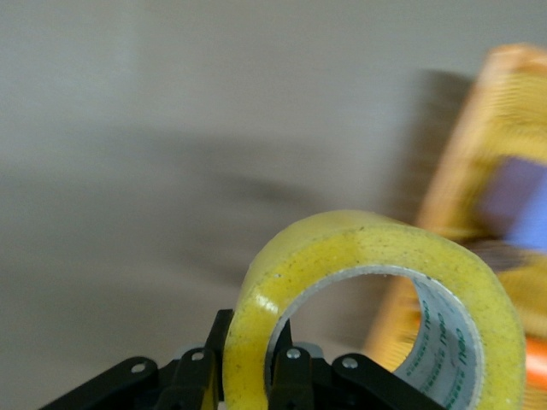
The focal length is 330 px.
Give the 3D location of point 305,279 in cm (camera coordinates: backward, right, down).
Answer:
(-11.0, 1.0, 2.4)

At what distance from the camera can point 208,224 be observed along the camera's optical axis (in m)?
0.339

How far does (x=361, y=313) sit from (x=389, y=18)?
0.900 ft

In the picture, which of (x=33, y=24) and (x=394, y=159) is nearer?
(x=394, y=159)

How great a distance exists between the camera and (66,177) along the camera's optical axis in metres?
0.349

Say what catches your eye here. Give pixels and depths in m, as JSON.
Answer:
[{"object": "tape", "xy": [375, 299], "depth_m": 0.327}]

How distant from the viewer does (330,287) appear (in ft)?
1.090

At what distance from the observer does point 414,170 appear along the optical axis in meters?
0.300

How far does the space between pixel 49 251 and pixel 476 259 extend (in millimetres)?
415

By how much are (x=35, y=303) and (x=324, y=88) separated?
15.95 inches

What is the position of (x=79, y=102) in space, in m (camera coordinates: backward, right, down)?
(-0.331, -0.197, -0.105)

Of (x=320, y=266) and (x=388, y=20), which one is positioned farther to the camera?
(x=388, y=20)

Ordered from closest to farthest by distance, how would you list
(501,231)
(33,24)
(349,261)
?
1. (349,261)
2. (501,231)
3. (33,24)

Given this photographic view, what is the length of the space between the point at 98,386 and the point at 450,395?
4.82 inches

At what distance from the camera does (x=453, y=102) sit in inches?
11.20

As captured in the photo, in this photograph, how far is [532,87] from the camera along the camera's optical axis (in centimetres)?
23.0

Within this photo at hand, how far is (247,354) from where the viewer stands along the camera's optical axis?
0.113 m

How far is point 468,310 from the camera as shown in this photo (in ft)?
0.364
